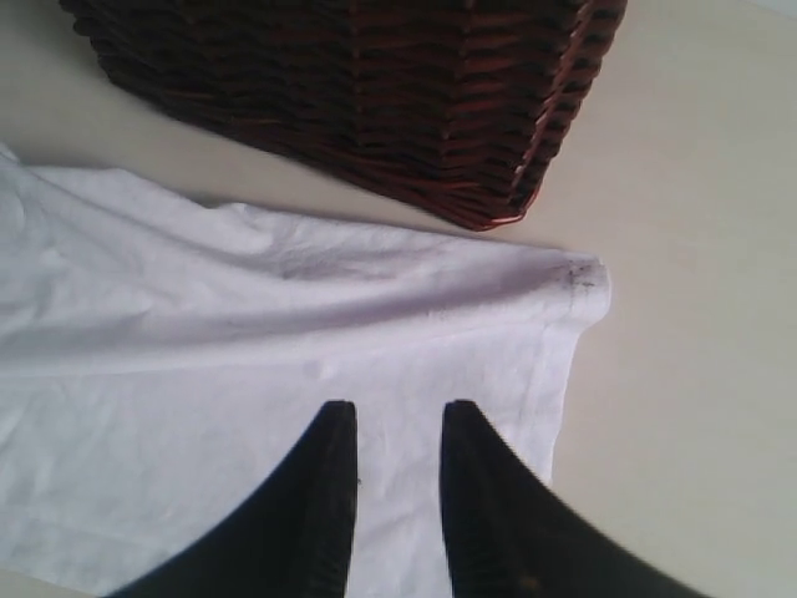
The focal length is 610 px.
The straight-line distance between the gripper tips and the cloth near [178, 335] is 0.245 m.
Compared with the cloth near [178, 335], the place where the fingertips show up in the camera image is lower.
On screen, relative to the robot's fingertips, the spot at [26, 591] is lower.
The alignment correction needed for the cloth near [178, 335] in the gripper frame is 0.116 m to the left and 0.075 m down.
